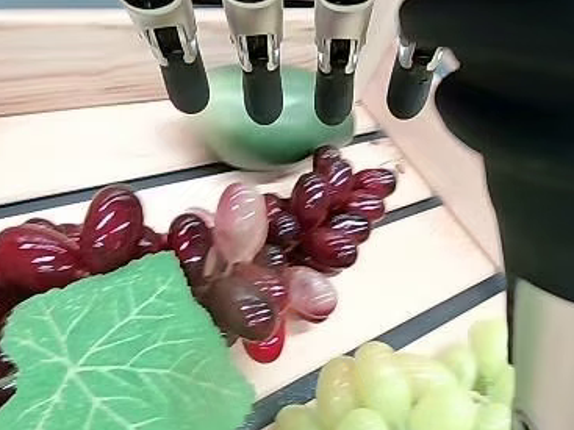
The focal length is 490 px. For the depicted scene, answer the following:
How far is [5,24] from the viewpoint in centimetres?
25.2

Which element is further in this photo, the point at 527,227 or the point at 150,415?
the point at 150,415

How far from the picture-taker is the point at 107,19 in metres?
0.28

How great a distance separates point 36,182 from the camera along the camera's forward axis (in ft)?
0.90

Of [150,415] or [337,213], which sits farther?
[337,213]

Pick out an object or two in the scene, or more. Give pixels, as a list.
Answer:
- green leaf [110, 391]

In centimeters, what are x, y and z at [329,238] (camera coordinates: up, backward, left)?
(-1.2, -24.8, -2.2)

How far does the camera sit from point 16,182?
0.27 metres

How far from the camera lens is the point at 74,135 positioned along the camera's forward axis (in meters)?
0.30

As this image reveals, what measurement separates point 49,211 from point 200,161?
94 millimetres

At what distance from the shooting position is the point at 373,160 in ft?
1.25

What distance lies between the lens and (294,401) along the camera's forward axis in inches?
9.29

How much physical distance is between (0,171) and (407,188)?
0.26 m

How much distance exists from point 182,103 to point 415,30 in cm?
11.7

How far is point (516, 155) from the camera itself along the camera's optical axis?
0.06 meters

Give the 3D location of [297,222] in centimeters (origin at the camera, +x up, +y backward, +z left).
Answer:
(-0.4, -25.1, -0.6)

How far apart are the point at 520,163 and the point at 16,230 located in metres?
0.17

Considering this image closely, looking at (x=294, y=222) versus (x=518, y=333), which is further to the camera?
(x=294, y=222)
